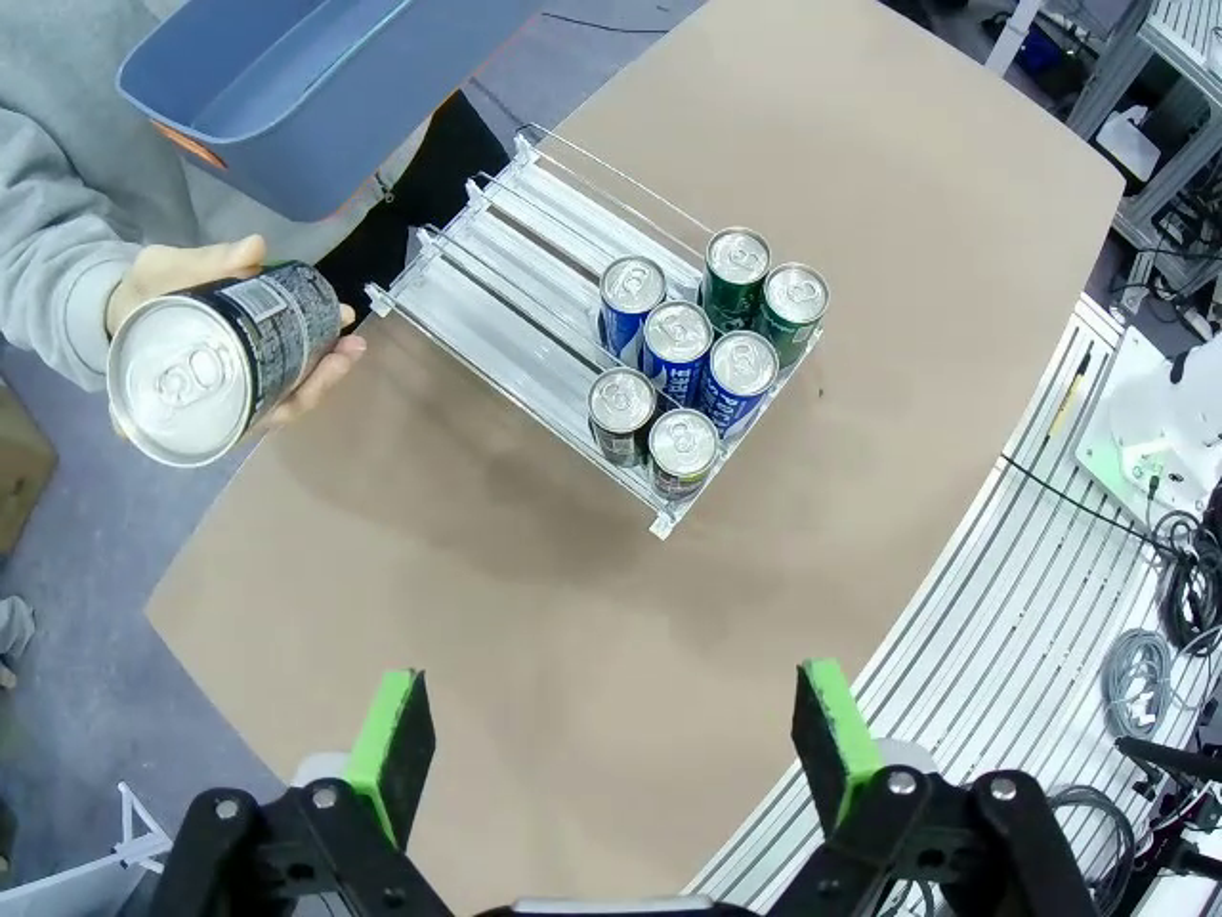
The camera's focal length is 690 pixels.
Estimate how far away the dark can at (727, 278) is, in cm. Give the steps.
Actual size ~ 4.4 cm
Edge pixels: (705, 276), (760, 283)
Size in pixels = sqrt((760 - 705)**2 + (283 - 276)**2) = 55 px
Distance from the camera = focal length * actual size / size in pixels = 690 * 4.4 / 55 = 55.2 cm
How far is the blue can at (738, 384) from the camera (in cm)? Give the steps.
Actual size ~ 4.5 cm
Edge pixels: (709, 367), (762, 398)
Size in pixels = sqrt((762 - 709)**2 + (398 - 367)**2) = 61 px
Distance from the camera = focal length * actual size / size in pixels = 690 * 4.5 / 61 = 50.9 cm
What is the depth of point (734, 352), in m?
0.50
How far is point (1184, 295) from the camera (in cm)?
147.8
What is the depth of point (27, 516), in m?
1.52
